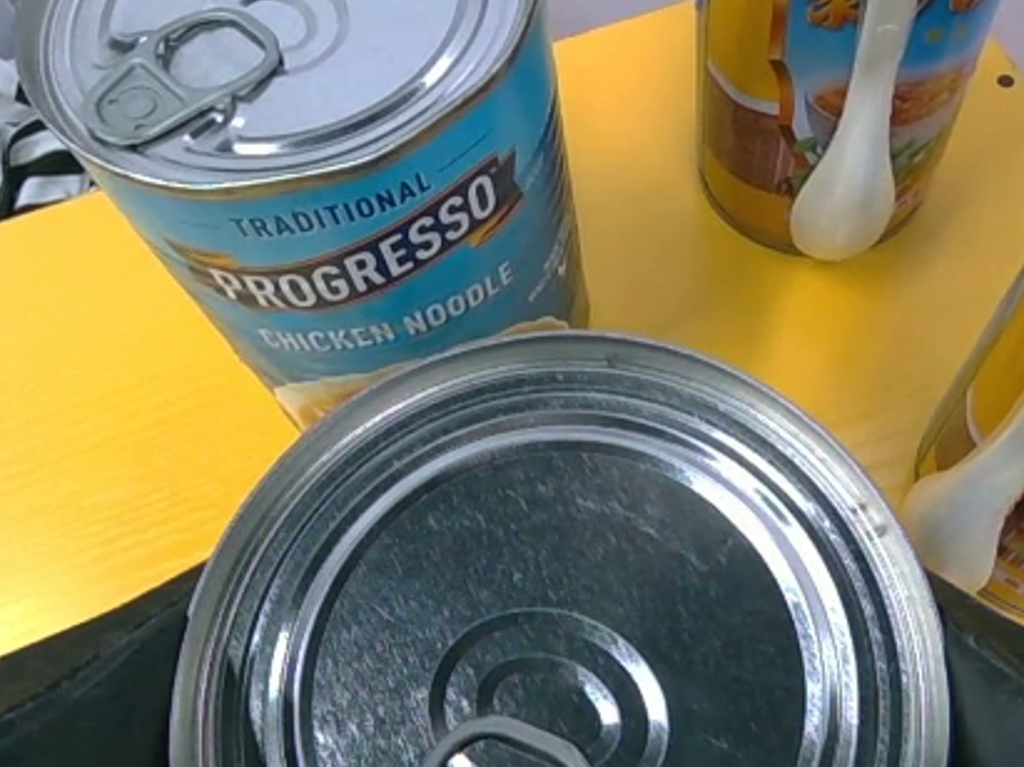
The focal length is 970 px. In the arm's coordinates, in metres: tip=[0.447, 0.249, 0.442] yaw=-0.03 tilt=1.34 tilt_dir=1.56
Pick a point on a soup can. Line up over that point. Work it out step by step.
Soup can: pixel (287, 46)
Going straight down, the gripper lands at: (568, 564)
Error right in the image ≈ -0.043 m
Error up in the image ≈ 0.074 m
Image right, in the arm's axes = (cos(yaw), sin(yaw)) = (cos(-0.03), sin(-0.03)) = (1.000, -0.030)
Image up, in the arm's axes = (-sin(yaw), cos(yaw)) = (0.030, 1.000)
Move = error right × image right + error up × image up = -0.043 × (1.000, -0.030) + 0.074 × (0.030, 1.000) = (-0.041, 0.075) m
Target = tip + move = (0.447, 0.249) + (-0.041, 0.075) = (0.406, 0.324) m
Distance to move = √((-0.041)² + 0.075²) = 0.085 m
Lined up already (within 0.02 m)? 0.085 ≥ 0.02, so no
